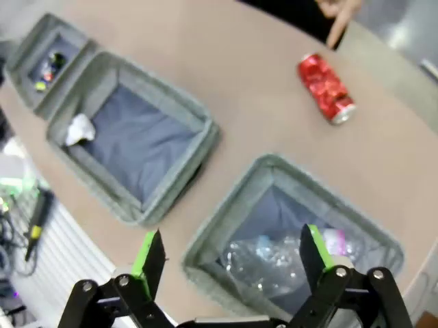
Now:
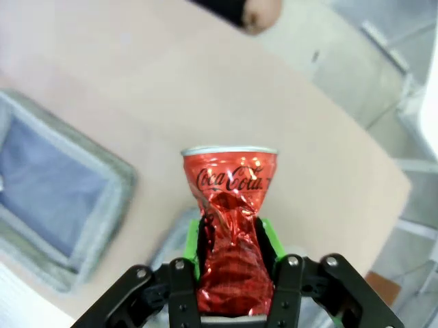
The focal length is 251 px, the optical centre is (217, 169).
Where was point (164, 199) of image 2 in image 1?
[241, 154]
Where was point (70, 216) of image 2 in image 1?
[153, 164]
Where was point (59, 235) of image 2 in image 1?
[137, 181]
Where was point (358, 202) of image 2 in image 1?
[416, 177]
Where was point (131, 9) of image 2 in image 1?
[220, 16]
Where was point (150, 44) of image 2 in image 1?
[235, 39]
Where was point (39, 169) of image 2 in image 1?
[133, 123]
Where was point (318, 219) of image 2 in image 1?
[379, 188]
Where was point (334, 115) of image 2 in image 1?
[386, 98]
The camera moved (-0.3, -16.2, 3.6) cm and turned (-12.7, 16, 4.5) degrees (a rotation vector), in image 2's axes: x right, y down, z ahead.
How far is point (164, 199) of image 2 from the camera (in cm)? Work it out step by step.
In image 1: (241, 154)
Lens distortion: small
Without the rotation = (241, 154) rotated by (12.7, -16, -4.5) degrees = (166, 96)
Shift in y = 96 - 199 = -103 px
Pixels from centre = 96 - 169 = -73 px
Depth = (focal length × move down - pixels from centre × move ahead) / shift = (251 × (-16.2) - (-73) × 3.6) / (-103) = (-4066.2 - (-262.8)) / (-103) = -3803.4 / (-103) = 36.9 cm
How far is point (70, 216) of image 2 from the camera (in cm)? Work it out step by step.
In image 1: (153, 164)
Lens distortion: too large to triangulate
Estimated depth ≈ 34.4 cm
